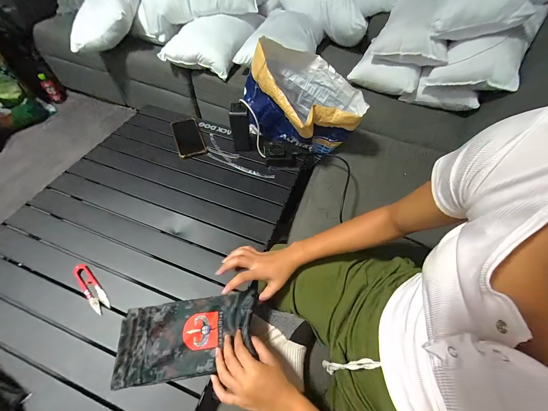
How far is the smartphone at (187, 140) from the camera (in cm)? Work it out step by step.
Edges: (184, 119), (194, 156)
Real span across the view ≈ 11.8 cm
Apparent span = √((194 - 184)² + (156 - 119)²) = 38 px
Focal length ≈ 230 px
Depth = focal length × real span / apparent span = 230 × 11.8 / 38 = 71.4 cm
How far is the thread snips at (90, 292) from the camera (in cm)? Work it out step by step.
Edges: (74, 267), (102, 313)
Real span across the view ≈ 10.8 cm
Apparent span = √((102 - 74)² + (313 - 267)²) = 54 px
Depth = focal length × real span / apparent span = 230 × 10.8 / 54 = 46.0 cm
